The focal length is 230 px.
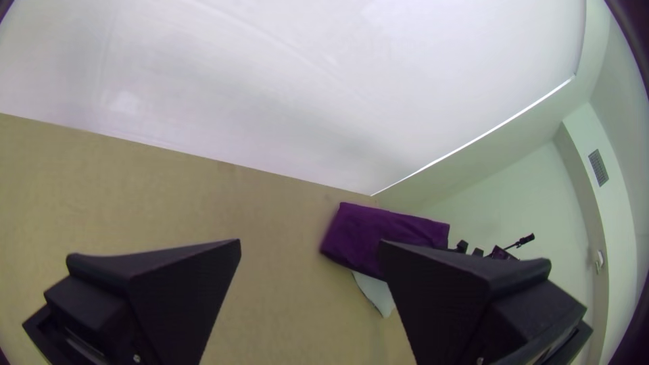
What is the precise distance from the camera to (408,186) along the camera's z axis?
4.104 ft

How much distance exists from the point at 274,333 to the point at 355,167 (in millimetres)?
683

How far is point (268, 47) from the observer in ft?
1.221

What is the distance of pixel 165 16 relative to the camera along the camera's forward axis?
24.8 centimetres

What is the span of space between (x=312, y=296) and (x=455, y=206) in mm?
1784

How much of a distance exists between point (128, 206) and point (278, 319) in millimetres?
333

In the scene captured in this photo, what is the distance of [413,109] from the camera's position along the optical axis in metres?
0.628

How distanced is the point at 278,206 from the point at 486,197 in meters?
1.846

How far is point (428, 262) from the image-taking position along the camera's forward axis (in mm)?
68

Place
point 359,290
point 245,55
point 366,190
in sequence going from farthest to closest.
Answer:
point 366,190
point 359,290
point 245,55

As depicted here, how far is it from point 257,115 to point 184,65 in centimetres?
22.0

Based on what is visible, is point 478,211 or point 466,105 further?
point 478,211

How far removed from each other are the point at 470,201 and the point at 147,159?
2.108m

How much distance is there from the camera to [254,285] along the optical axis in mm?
394

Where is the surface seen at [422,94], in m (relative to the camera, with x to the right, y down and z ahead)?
(0.326, -0.263, 0.569)

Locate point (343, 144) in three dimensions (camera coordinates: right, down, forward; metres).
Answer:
(0.115, -0.135, 0.740)

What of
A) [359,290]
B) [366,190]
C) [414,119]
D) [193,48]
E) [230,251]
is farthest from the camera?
[366,190]

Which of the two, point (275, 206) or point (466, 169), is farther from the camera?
point (466, 169)

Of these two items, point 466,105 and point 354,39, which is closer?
point 354,39

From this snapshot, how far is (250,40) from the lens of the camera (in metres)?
0.348

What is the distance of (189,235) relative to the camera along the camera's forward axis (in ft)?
1.150

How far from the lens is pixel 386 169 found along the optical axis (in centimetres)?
98.9

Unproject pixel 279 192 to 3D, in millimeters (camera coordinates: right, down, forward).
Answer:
(-67, 13, 546)
